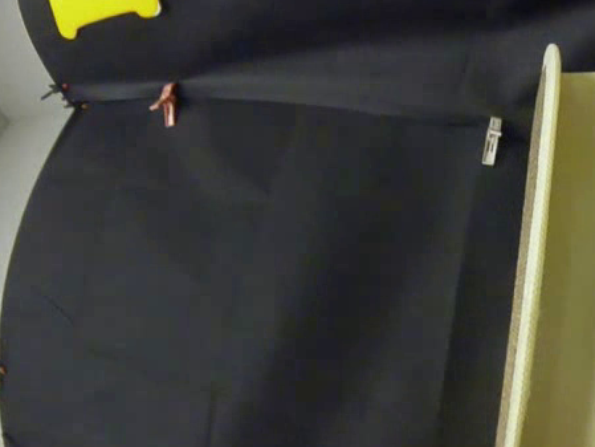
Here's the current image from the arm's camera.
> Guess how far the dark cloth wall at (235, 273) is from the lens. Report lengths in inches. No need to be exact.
The camera is separated from the dark cloth wall at (235, 273) by 31 inches.
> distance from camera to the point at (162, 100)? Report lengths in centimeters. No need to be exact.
Seen from the camera, the point at (162, 100) lies at a depth of 97 centimeters.
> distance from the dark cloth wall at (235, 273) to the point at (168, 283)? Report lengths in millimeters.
The straight-line distance between the dark cloth wall at (235, 273) and the point at (168, 283) is 140 millimeters.
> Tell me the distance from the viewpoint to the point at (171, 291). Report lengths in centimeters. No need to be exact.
From where the picture was taken, the point at (171, 291) is about 79 centimeters away.
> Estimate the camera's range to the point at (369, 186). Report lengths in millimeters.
In camera coordinates, the point at (369, 186) has a depth of 801 millimeters.
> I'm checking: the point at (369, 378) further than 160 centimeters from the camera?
No.
